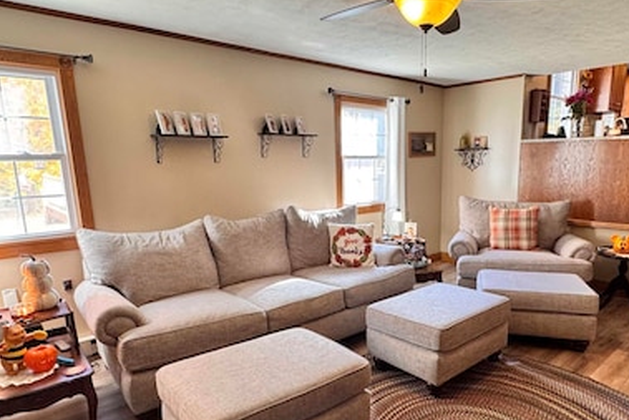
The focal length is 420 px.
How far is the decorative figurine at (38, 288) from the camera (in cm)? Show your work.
Endpoints: (32, 256), (32, 312)
Real span ~ 29.8 cm
Span in the image = 312 - 256 = 56 px
Depth = focal length * real span / span in the image = 420 * 29.8 / 56 = 223.5 cm
